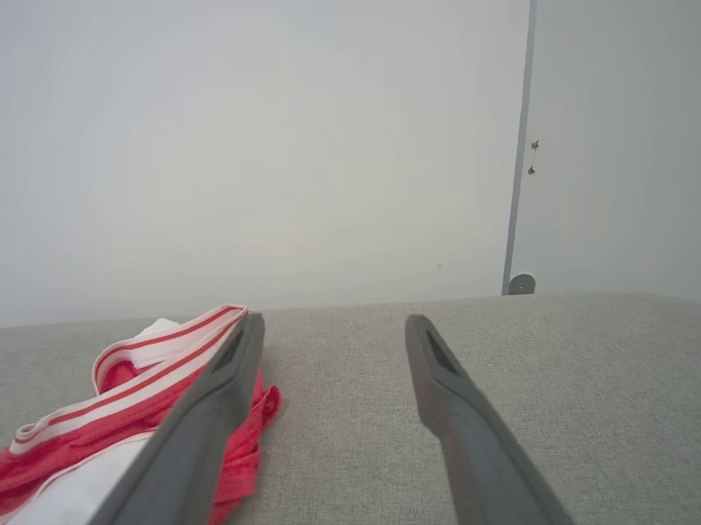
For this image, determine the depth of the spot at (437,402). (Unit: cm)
8.4 cm

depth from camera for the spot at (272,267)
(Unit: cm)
60.2 cm

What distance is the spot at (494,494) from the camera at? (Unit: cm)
6.2 cm

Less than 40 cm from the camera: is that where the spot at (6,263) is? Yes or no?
no

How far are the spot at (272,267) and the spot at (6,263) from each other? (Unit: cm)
50.3 cm

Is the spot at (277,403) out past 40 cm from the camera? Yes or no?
no

